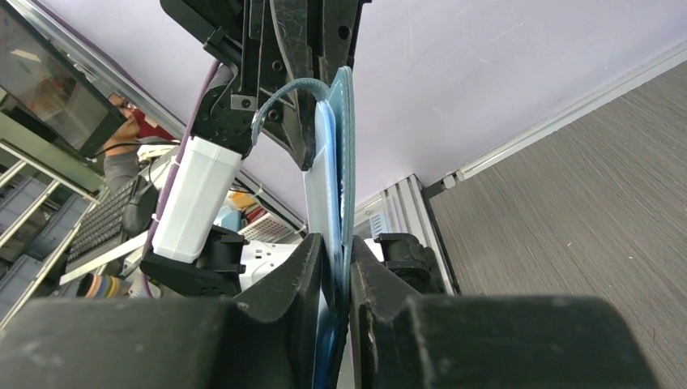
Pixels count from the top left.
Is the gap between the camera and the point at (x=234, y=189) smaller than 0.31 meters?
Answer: no
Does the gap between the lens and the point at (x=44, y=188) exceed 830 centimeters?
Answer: no
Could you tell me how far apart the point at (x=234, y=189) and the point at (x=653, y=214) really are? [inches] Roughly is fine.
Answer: roughly 28 inches
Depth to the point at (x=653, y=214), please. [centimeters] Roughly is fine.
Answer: roughly 44 centimeters
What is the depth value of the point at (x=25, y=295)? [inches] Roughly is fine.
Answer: roughly 115 inches
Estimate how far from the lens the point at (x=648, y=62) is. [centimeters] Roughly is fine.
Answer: roughly 62 centimeters
